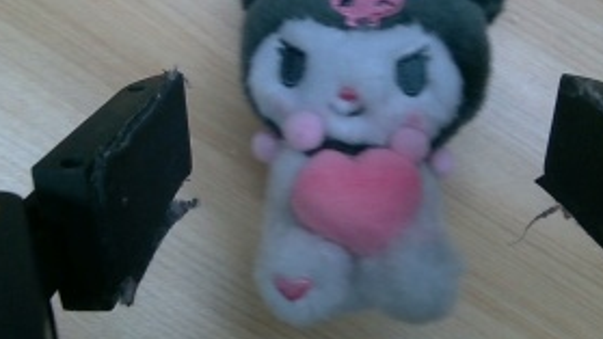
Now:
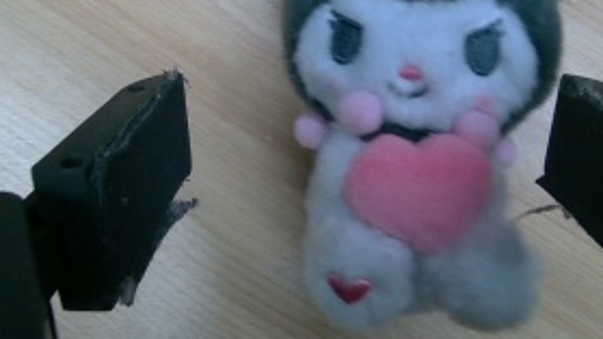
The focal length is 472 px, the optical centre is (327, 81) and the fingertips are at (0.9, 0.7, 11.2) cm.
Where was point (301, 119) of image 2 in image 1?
[257, 136]
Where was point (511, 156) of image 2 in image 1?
[449, 166]
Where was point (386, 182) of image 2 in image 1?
[324, 193]
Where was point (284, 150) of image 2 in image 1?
[247, 162]
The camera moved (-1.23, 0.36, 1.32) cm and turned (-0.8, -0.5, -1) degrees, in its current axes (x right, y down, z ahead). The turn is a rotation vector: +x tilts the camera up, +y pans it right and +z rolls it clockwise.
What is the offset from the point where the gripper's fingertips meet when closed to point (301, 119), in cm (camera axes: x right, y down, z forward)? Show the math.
Match in image 1: (257, 136)
Lens distortion: small
Corrected for the turn = (257, 136) rotated by (0.8, 0.5, 1) degrees = (260, 128)
Parallax in x = 260 - 301 = -41 px
Pixels from centre = 260 - 327 = -67 px
Depth = (focal length · move right - pixels from centre · move ahead) / parallax = (472 · (-1.23) - (-67) · 1.32) / (-41) = (-580.56 - (-88.44)) / (-41) = -492.12 / (-41) = 12.0 cm
Right of the camera = (x - centre x) · depth / focal length = (301 - 327) · 12.0 / 472 = -0.7 cm
Down from the camera = (y - centre y) · depth / focal length = (119 - 81) · 12.0 / 472 = 1.0 cm
From the fingertips = (right, down, depth) - fingertips = (-0.7, 1.0, 12.0) - (0.9, 0.7, 11.2) = (-1.6, 0.3, 0.8) cm
Between the fingers? maybe
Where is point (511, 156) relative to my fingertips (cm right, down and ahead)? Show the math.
Match in image 1: (449, 166)
Lens distortion: small
Corrected for the turn = (449, 166) rotated by (0.8, 0.5, 1) degrees = (452, 162)
Parallax in x = 452 - 511 = -59 px
Pixels from centre = 452 - 327 = 125 px
Depth = (focal length · move right - pixels from centre · move ahead) / parallax = (472 · (-1.23) - 125 · 1.32) / (-59) = (-580.56 - 165) / (-59) = -745.56 / (-59) = 12.6 cm
Right of the camera = (x - centre x) · depth / focal length = (511 - 327) · 12.6 / 472 = 4.9 cm
Down from the camera = (y - centre y) · depth / focal length = (156 - 81) · 12.6 / 472 = 2.0 cm
From the fingertips = (right, down, depth) - fingertips = (4.9, 2.0, 12.6) - (0.9, 0.7, 11.2) = (4.0, 1.3, 1.4) cm
Between the fingers? maybe
